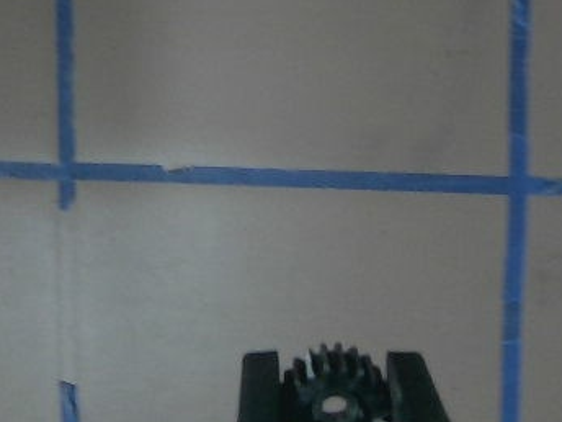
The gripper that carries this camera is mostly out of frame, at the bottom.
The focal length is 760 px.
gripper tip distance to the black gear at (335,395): 1.5 centimetres.
